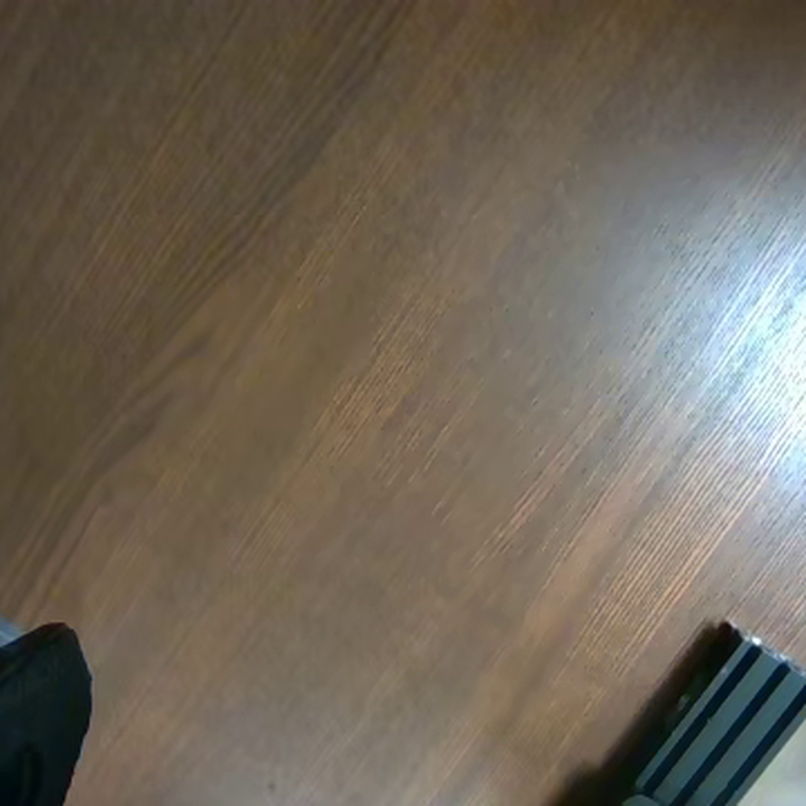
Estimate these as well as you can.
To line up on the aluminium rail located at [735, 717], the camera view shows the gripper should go down.
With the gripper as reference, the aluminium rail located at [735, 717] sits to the right.
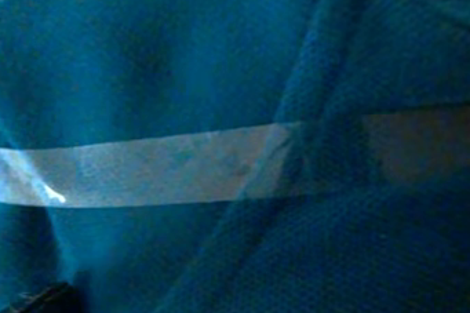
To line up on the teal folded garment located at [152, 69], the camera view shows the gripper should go up.
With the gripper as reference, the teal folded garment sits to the left.
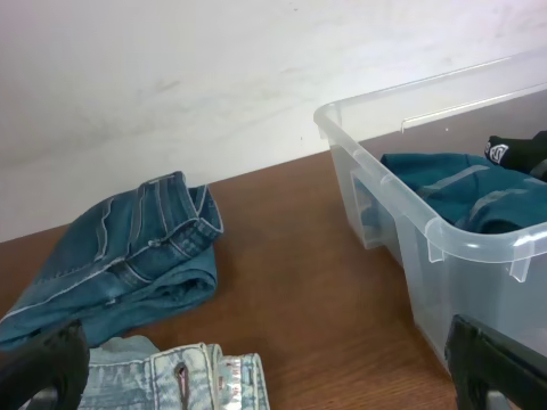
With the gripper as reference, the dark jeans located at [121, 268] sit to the left.
